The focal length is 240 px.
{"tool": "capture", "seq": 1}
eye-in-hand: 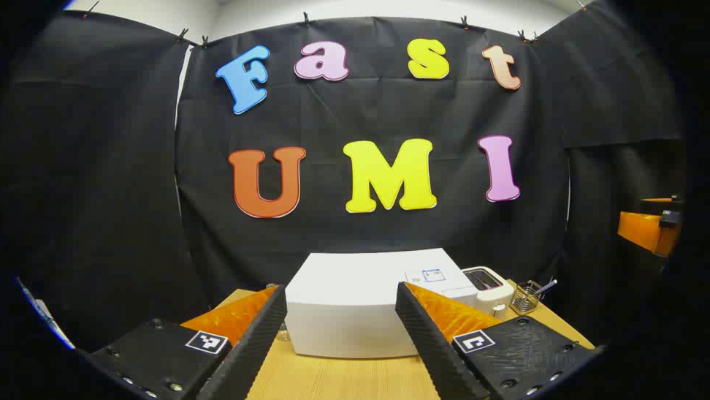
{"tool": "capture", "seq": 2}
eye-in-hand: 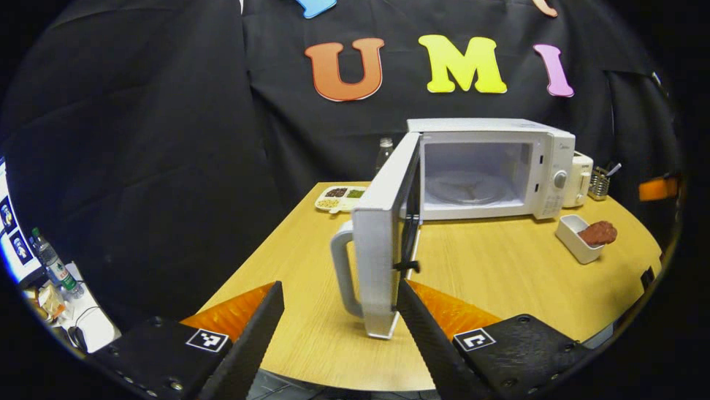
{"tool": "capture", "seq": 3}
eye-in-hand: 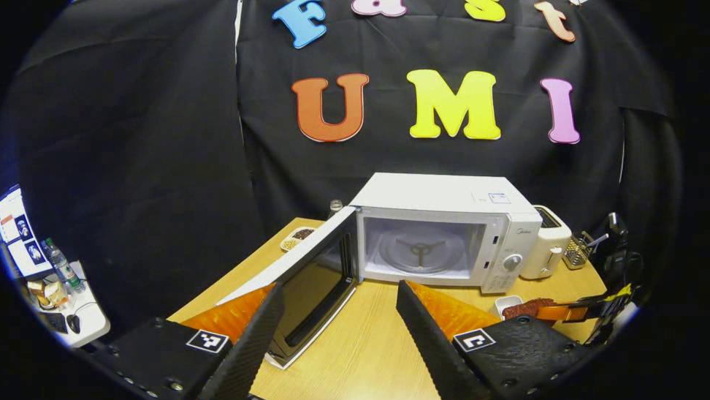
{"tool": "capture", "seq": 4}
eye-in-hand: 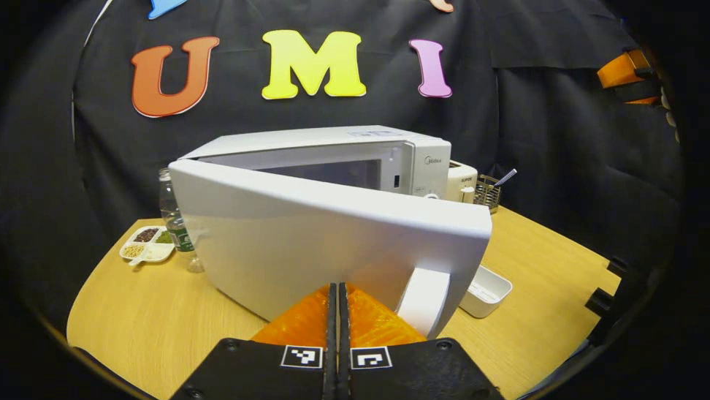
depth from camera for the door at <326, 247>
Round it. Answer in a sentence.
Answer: It's 6 inches away.
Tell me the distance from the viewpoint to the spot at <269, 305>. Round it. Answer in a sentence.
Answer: It's 9 inches away.
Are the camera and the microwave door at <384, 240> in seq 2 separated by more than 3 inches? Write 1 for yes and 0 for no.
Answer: 1
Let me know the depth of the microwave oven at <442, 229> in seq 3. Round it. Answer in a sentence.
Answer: Its depth is about 26 inches.
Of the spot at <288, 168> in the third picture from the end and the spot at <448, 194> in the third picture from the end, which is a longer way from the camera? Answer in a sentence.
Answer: The spot at <288, 168> in the third picture from the end is farther.
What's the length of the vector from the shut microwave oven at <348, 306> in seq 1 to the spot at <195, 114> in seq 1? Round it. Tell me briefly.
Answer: About 38 inches, straight-line.
